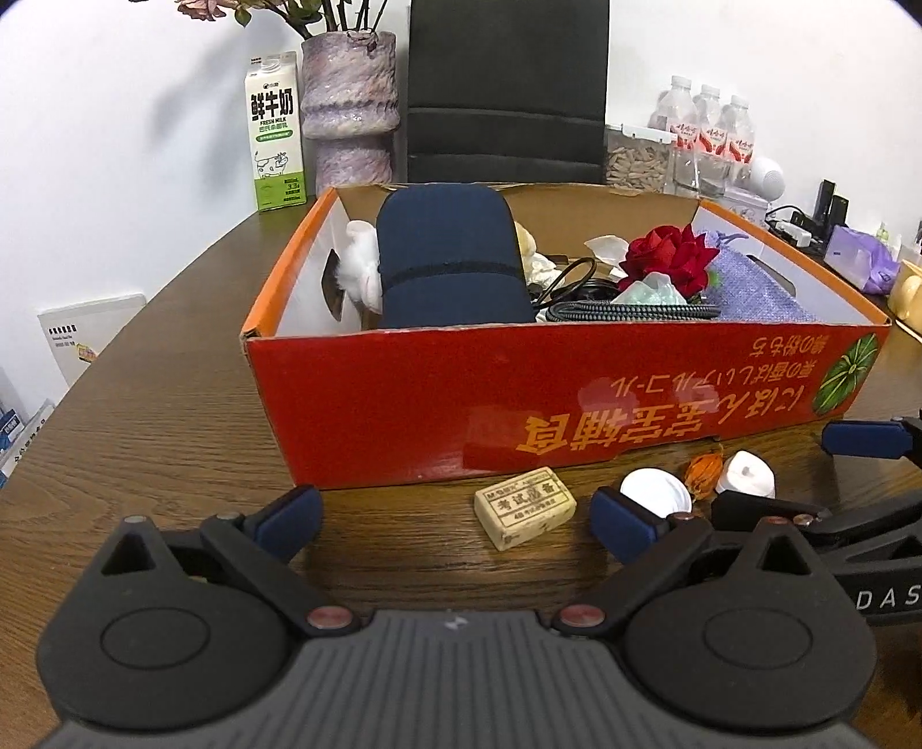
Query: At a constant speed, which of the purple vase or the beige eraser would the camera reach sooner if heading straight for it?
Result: the beige eraser
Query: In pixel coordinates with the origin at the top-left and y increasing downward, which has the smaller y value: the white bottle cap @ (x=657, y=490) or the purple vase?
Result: the purple vase
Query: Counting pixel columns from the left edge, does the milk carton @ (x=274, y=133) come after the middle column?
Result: no
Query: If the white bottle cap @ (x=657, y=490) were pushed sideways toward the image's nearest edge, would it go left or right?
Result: right
